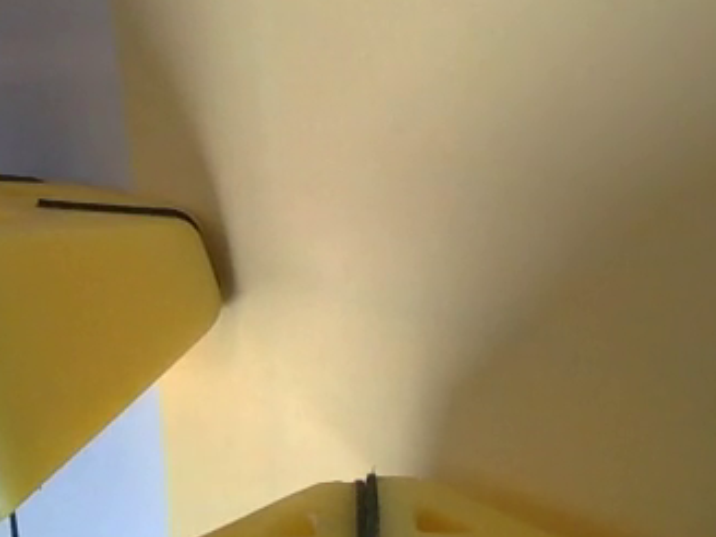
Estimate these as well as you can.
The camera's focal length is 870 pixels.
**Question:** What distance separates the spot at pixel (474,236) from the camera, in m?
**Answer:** Roughly 0.089 metres.

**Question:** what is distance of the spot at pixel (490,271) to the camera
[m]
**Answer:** Around 0.088 metres.

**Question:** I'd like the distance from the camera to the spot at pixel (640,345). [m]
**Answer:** The spot at pixel (640,345) sits about 0.078 metres away.

